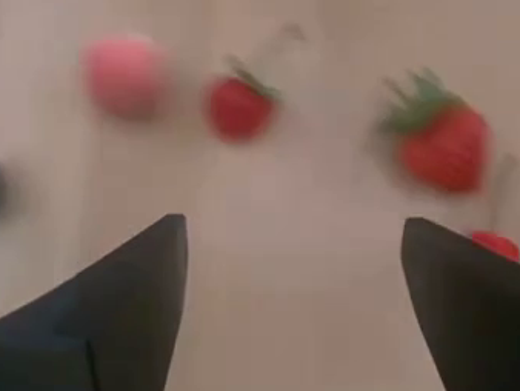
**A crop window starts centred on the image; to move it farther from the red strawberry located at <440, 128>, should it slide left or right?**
left

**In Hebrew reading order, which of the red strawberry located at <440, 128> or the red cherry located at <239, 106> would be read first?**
the red strawberry

